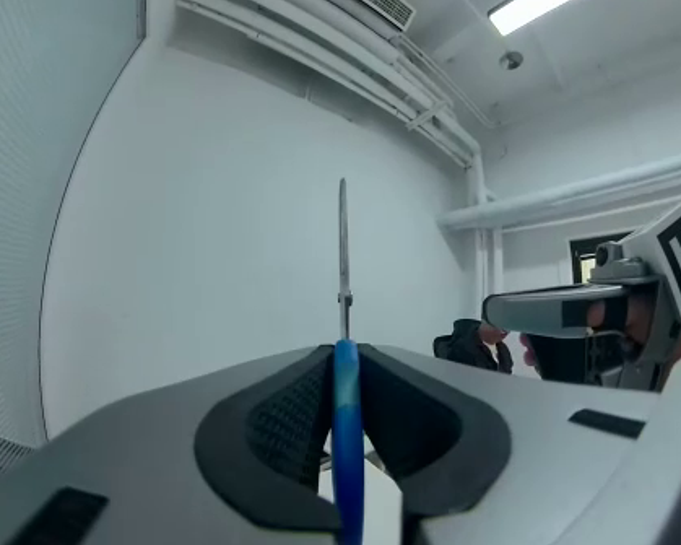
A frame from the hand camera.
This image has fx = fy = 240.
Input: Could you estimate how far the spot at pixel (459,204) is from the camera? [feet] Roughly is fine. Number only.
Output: 9
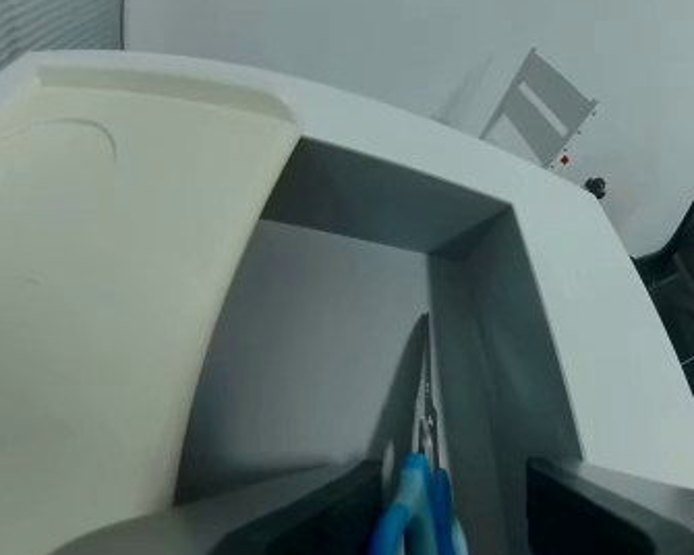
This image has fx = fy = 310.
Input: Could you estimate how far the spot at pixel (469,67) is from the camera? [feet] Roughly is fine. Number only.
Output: 3
